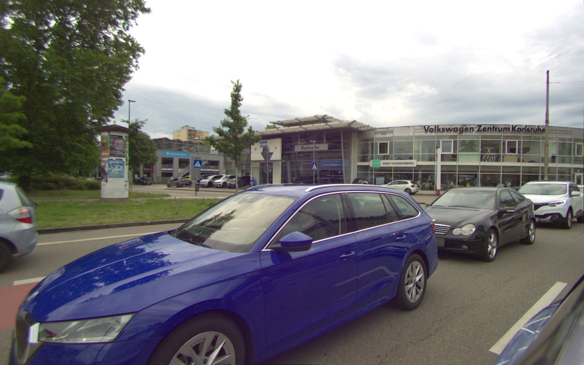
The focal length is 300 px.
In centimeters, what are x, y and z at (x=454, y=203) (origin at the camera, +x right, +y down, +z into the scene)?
(445, 64, 806)

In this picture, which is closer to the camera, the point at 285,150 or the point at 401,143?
the point at 401,143

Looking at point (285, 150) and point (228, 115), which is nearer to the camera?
point (228, 115)

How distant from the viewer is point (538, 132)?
3176 centimetres

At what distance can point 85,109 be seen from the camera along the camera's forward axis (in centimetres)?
2354

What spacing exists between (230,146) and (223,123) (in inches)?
48.6

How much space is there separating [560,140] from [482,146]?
8.61 meters

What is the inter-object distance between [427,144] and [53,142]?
36.2m

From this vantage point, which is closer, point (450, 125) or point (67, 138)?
point (67, 138)

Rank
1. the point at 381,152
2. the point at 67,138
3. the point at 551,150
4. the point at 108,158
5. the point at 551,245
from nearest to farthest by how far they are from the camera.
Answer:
the point at 551,245 → the point at 108,158 → the point at 67,138 → the point at 551,150 → the point at 381,152

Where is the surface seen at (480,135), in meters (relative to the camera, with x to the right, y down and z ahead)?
(20.68, -4.49, 32.50)

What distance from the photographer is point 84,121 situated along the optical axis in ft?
76.6

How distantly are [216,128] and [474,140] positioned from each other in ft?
98.2

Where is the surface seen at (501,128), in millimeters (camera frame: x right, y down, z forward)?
(22199, -5080, 31454)

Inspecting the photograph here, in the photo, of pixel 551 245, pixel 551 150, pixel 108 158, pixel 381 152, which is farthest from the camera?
pixel 381 152

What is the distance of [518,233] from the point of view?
792 centimetres

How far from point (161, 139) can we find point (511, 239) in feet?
240

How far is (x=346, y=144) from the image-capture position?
37.6 metres

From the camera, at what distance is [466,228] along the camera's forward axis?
5.85 metres

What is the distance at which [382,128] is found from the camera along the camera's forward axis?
3496 cm

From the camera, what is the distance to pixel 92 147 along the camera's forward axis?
23645 mm

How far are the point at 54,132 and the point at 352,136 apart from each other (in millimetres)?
30147

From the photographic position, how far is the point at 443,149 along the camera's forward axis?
37.0 meters
